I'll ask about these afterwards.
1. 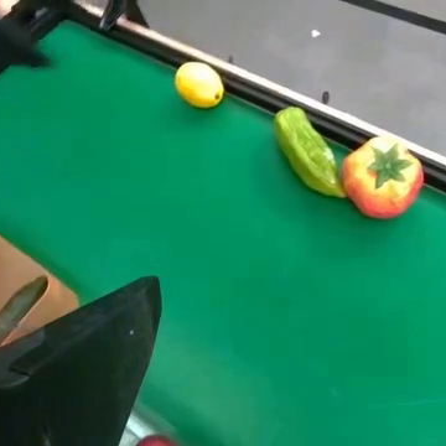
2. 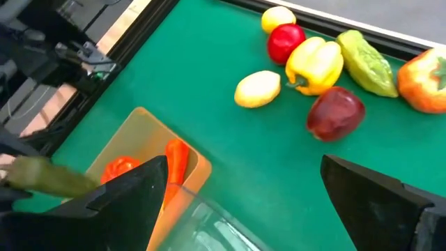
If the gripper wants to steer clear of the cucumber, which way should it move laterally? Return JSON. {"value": "right"}
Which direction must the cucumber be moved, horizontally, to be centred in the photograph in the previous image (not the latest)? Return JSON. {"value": "left"}
